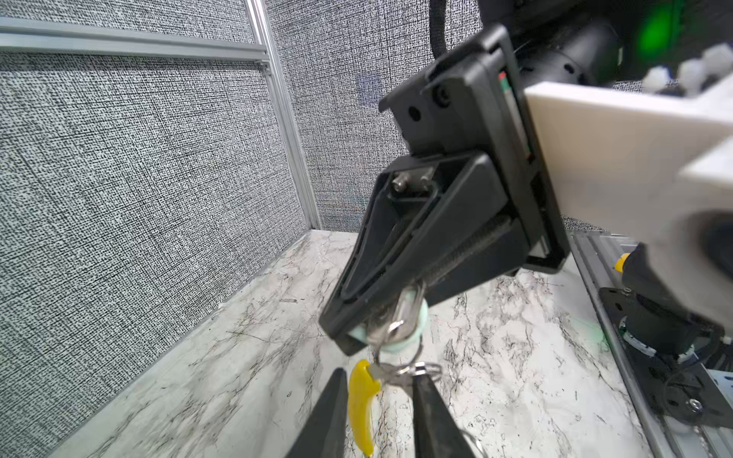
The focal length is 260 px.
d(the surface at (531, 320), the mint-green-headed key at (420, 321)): 0.43 metres.
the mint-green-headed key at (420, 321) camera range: 0.08 metres.
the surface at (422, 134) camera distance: 0.11 metres.
